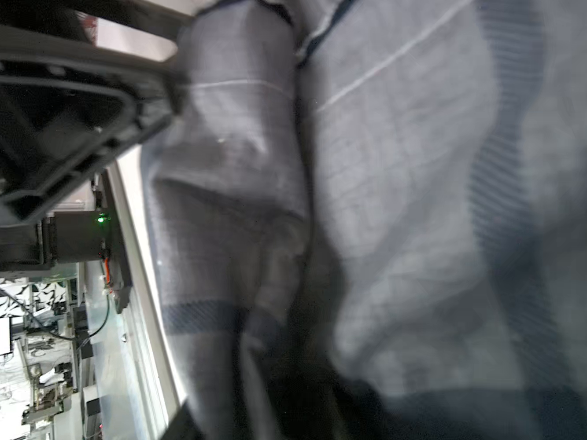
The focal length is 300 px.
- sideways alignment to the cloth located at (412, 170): Right by 3.2 cm.
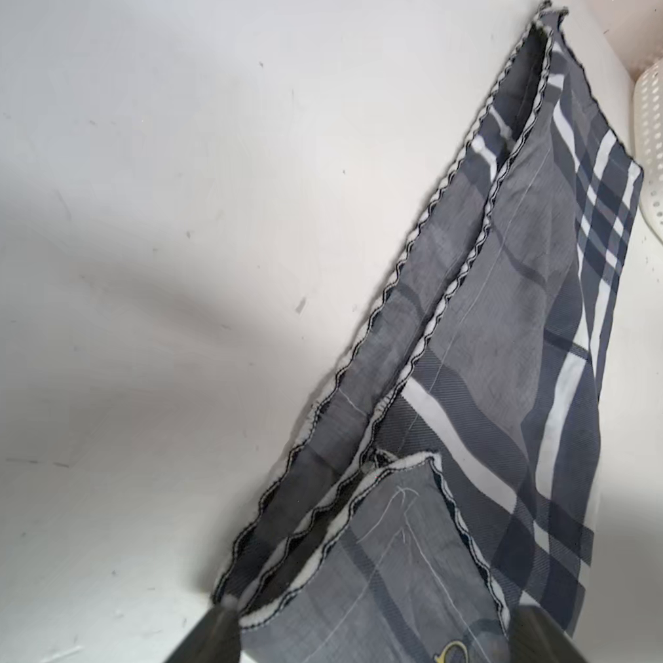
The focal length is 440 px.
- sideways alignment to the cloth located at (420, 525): Right by 2.0 cm.
